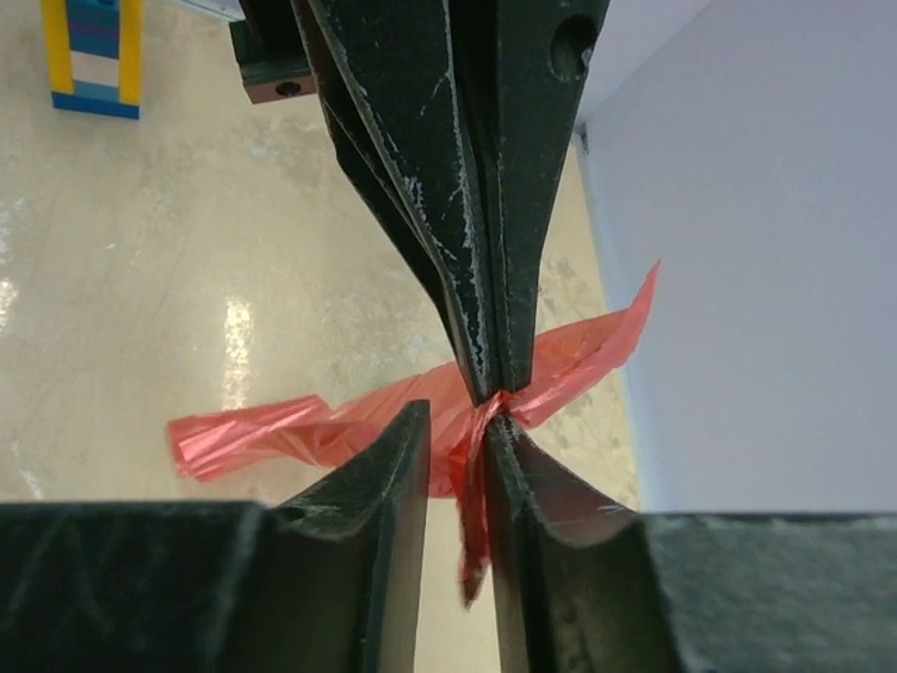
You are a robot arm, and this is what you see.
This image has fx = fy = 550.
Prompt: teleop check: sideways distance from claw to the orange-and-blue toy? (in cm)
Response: 26.9 cm to the left

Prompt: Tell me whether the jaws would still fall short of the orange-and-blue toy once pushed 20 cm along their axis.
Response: Yes

